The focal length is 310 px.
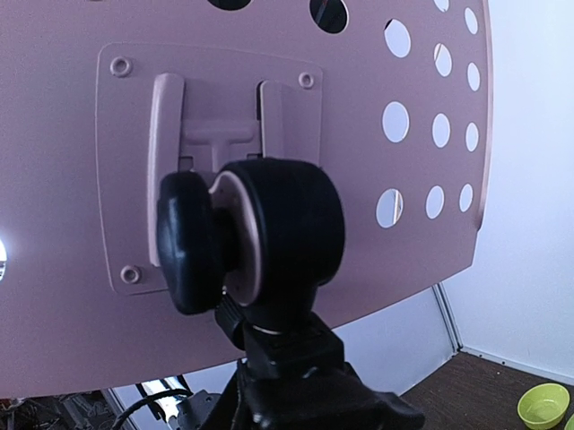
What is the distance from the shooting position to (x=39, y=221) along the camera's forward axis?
63 mm

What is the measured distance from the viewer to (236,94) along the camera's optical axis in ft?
0.27

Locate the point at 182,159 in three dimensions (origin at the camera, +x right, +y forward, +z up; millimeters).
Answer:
(-31, 82, 15)

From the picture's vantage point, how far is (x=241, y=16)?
0.08 meters

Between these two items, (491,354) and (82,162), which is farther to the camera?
(491,354)

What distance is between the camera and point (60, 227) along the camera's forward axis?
2.62 inches

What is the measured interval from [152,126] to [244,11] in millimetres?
44

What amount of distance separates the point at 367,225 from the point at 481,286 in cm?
76.7

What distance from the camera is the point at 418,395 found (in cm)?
70.6

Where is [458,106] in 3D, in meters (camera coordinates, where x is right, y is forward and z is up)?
(0.089, 0.139, 0.057)

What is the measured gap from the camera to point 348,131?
0.11 meters

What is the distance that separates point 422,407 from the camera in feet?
2.12

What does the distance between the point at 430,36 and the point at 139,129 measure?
0.13m

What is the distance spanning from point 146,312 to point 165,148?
0.173ft

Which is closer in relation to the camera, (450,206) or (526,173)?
(450,206)

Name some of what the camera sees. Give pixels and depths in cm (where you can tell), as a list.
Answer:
- hole-dotted desk (269, 53): 8.4 cm
- black tilt knob (269, 232)

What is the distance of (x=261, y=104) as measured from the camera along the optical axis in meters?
0.09

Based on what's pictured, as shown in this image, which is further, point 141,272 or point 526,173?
point 526,173
